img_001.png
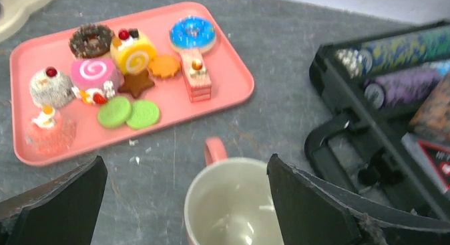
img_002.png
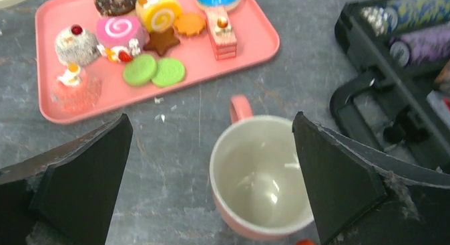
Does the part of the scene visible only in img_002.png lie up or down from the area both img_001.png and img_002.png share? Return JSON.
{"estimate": "down"}
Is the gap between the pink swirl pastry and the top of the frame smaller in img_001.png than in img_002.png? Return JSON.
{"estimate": "no"}
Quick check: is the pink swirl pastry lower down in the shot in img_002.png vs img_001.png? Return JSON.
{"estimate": "no"}
